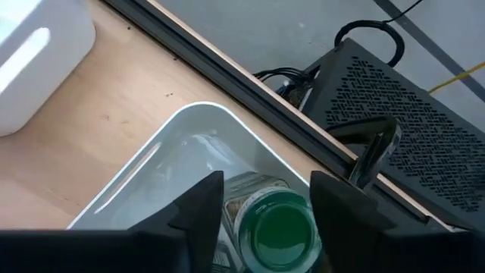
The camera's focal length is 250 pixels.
Q: What up/down adjustment of the end effector, in its own frame, centers it on the green jar seen at (x=282, y=232) (inches)? Return JSON. Positive means down.
A: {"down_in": 1.1}
Q: How far left/right must the TCP travel to sit in line with the green jar seen at (x=282, y=232) (inches)? Return JSON. Use signs: + is right.
A: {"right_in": 0.3}
